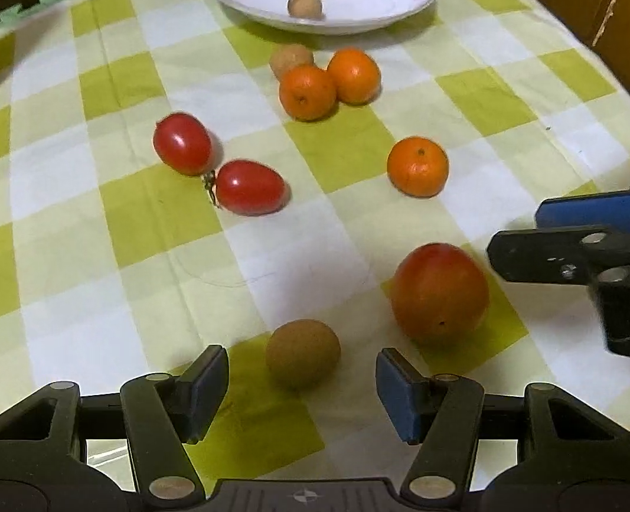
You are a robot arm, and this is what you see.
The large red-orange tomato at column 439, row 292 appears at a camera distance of 6.7 in.
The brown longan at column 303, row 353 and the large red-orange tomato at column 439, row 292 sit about 2.3 in from each other.
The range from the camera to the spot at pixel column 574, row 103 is 11.2 in.
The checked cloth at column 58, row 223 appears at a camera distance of 8.3 in.
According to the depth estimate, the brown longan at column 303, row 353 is 6.7 in from the camera.
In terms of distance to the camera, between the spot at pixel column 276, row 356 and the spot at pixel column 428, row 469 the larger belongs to the spot at pixel column 276, row 356.
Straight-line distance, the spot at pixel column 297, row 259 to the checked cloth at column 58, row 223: 5.2 in.
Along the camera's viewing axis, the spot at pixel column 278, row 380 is 7.1 in out.
